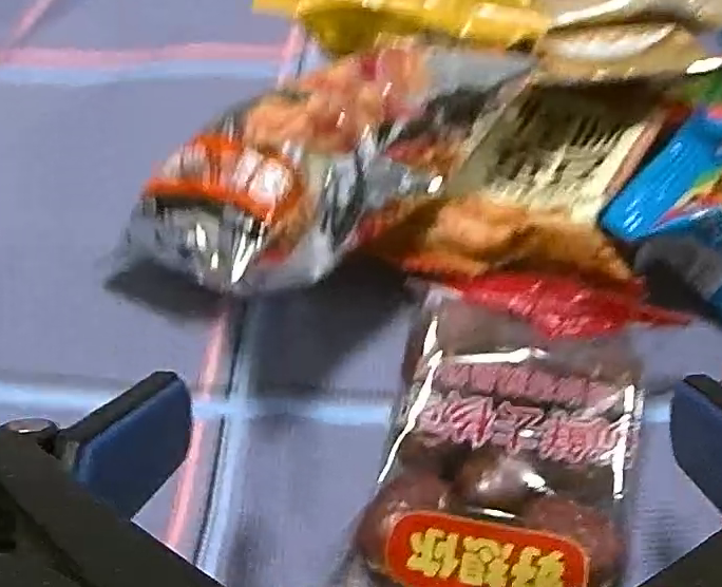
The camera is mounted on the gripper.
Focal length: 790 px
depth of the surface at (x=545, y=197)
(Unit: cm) 22.5 centimetres.
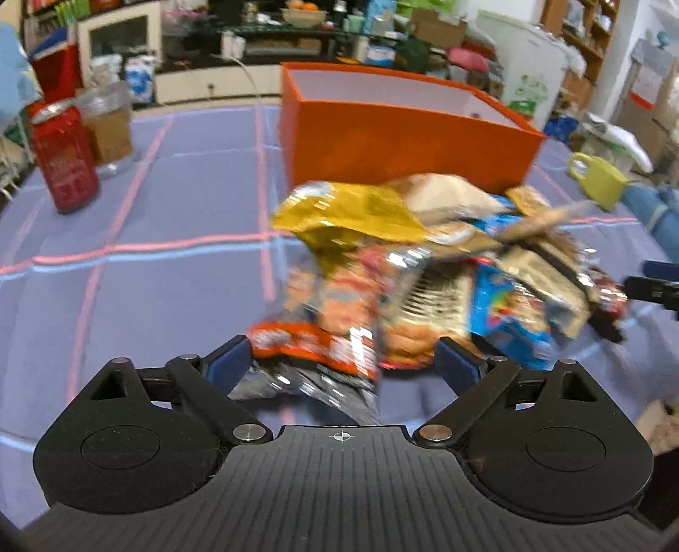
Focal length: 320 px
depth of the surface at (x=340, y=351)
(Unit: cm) 13.1 centimetres.
